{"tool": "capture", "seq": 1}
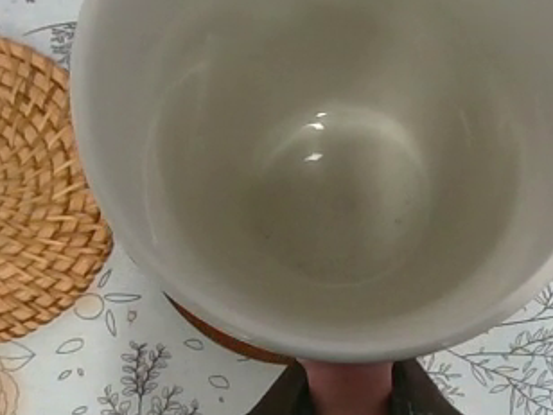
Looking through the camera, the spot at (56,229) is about 23.9 centimetres away.
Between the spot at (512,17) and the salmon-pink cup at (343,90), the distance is 4.3 centimetres.
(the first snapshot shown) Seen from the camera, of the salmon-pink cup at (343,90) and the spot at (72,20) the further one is the spot at (72,20).
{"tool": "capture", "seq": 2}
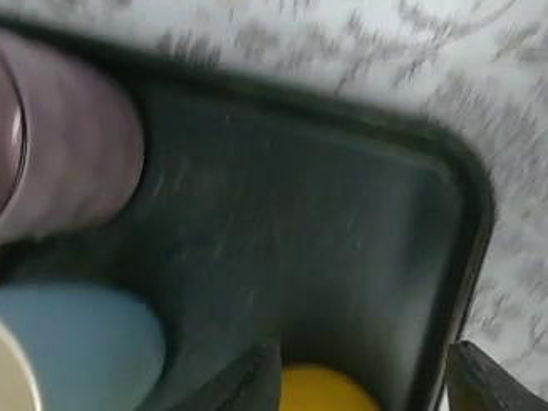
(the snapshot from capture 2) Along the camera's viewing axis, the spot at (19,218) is 28.1 centimetres out.
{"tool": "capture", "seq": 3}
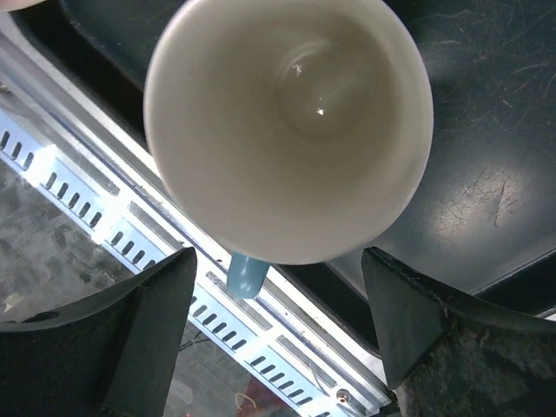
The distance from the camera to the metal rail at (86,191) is 25.3 centimetres.
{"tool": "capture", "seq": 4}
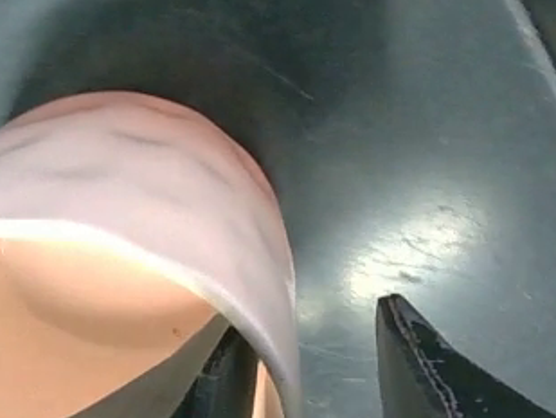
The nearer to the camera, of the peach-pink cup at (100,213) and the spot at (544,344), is the peach-pink cup at (100,213).
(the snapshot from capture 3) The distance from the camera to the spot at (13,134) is 24.7 centimetres.
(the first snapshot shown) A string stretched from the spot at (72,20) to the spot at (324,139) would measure 14.4 centimetres.
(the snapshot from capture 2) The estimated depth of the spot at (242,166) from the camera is 32.5 centimetres.
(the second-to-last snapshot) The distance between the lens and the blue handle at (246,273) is 12.6 centimetres.
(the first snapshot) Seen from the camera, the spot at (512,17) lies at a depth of 11.1 centimetres.
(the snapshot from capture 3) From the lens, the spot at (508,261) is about 19.9 centimetres away.
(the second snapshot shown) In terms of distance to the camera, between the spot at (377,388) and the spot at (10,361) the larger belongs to the spot at (377,388).
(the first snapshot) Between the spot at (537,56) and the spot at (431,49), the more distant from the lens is the spot at (431,49).
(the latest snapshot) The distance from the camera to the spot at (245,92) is 18.5 centimetres.
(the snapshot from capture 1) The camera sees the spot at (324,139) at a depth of 15.1 centimetres.
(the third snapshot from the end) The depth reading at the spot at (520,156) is 27.4 centimetres.
